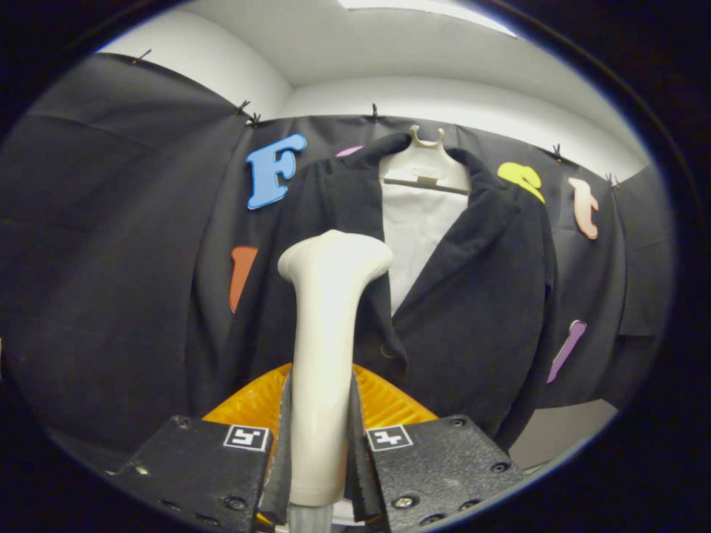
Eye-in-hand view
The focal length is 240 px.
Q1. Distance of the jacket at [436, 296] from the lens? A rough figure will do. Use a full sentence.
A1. The camera depth at the jacket at [436, 296] is 0.24 m.

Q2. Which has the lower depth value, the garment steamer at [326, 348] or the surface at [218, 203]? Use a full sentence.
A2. Of the garment steamer at [326, 348] and the surface at [218, 203], the one in front from the camera's view is the garment steamer at [326, 348].

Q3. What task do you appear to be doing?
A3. Probably steaming a jacket

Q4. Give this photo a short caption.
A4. Gripper holding a white tool near a hanging jacket

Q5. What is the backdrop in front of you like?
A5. Dark fabric with colorful letter cutouts

